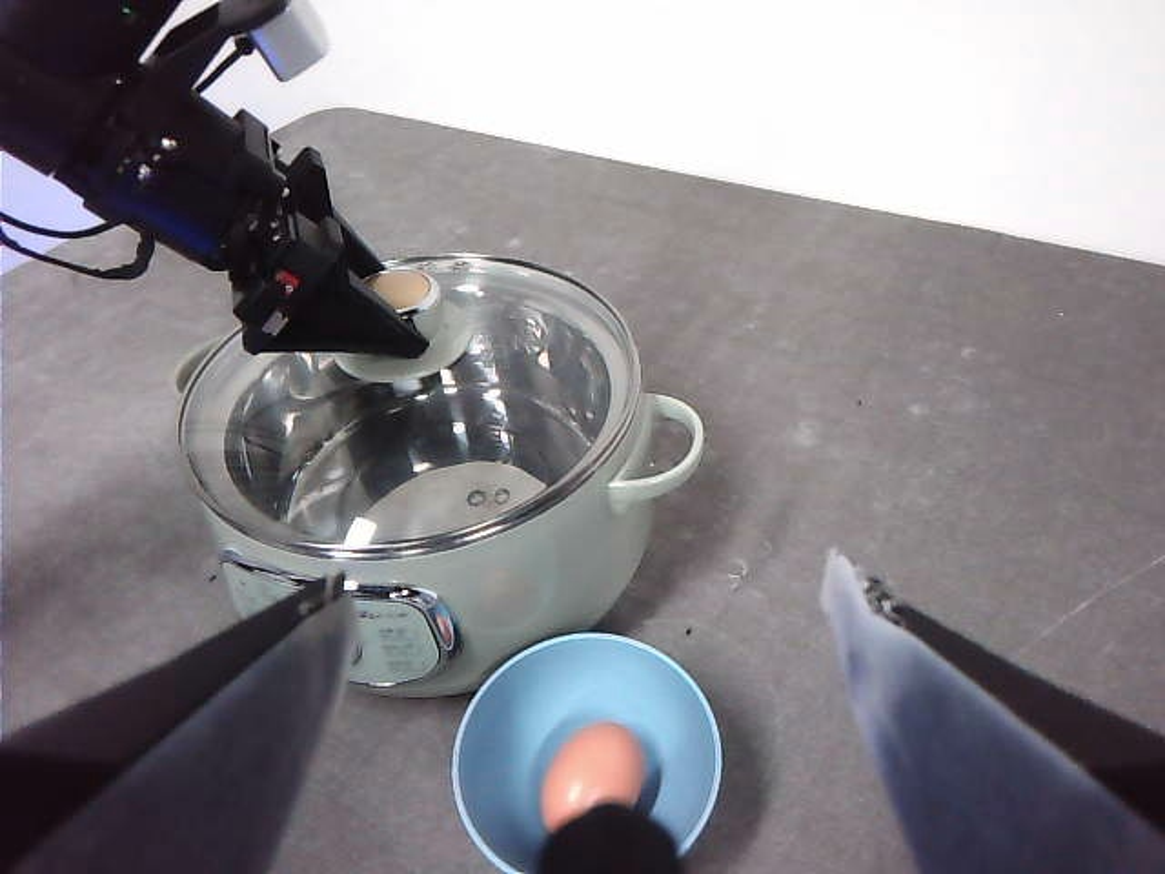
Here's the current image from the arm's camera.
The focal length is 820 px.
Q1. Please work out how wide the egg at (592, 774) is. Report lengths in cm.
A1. roughly 3.4 cm

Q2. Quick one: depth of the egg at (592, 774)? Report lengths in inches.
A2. Somewhere near 14.9 in.

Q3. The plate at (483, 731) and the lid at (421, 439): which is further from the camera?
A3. It would be the lid.

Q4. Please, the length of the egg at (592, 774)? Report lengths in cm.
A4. Approximately 5.1 cm.

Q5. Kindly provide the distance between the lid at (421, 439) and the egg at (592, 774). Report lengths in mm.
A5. It's about 238 mm.

